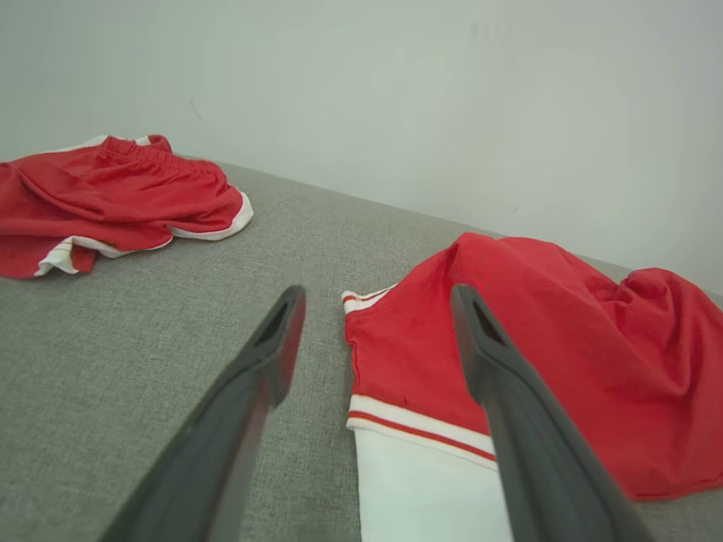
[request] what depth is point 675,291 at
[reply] Roughly 315 millimetres
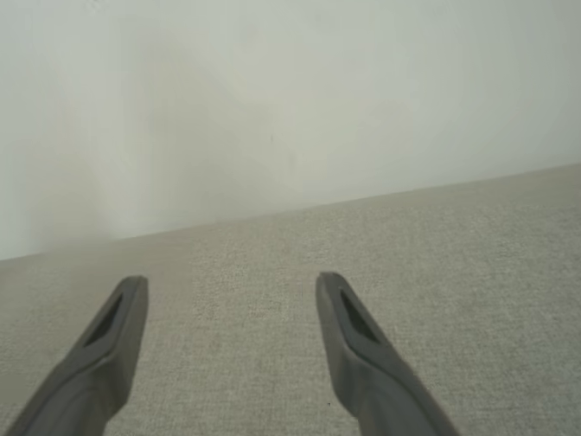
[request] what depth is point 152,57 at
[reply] Roughly 497 millimetres
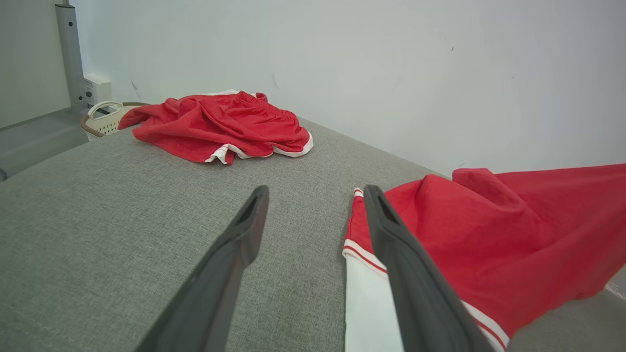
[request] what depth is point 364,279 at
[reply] Roughly 196 millimetres
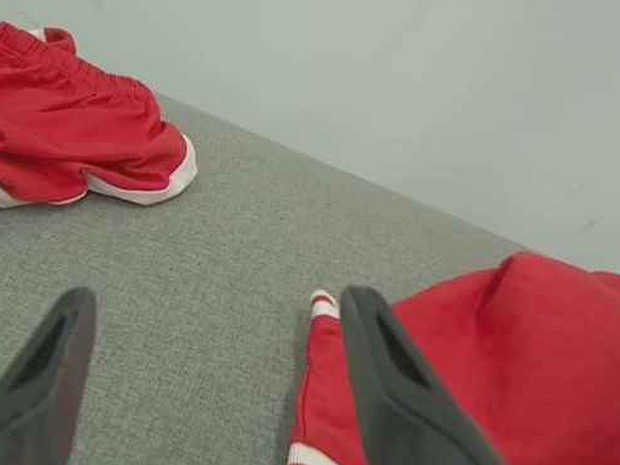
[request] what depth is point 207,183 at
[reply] Roughly 344 millimetres
